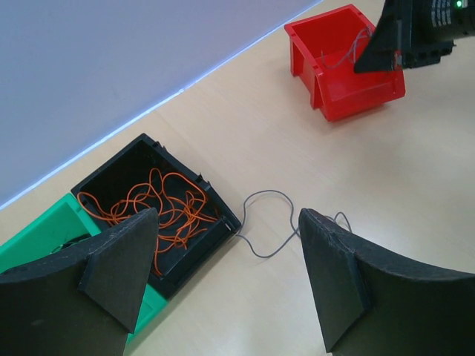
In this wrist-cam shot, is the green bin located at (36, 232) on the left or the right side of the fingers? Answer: left
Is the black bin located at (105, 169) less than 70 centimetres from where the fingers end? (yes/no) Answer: Yes
